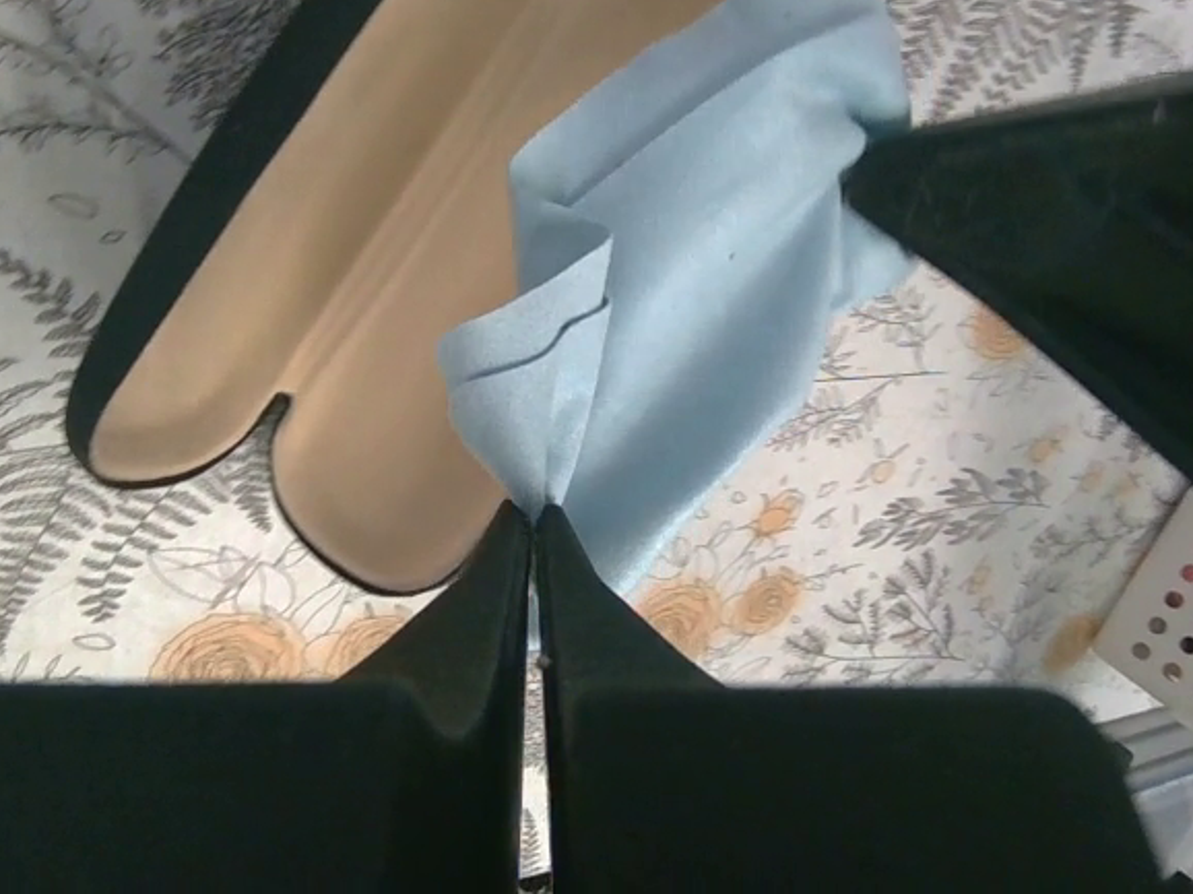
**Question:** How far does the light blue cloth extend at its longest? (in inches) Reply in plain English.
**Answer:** The longest side of the light blue cloth is approximately 3.8 inches.

